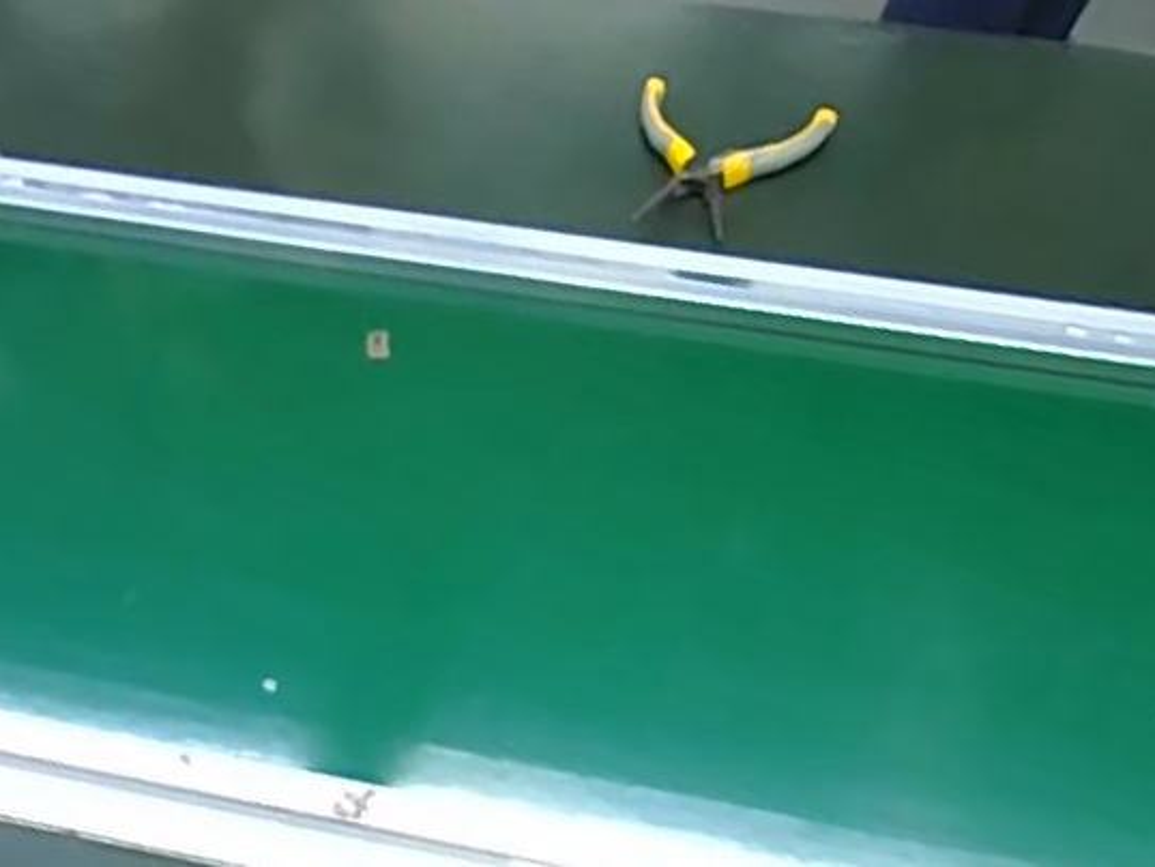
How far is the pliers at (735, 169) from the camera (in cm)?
76.1
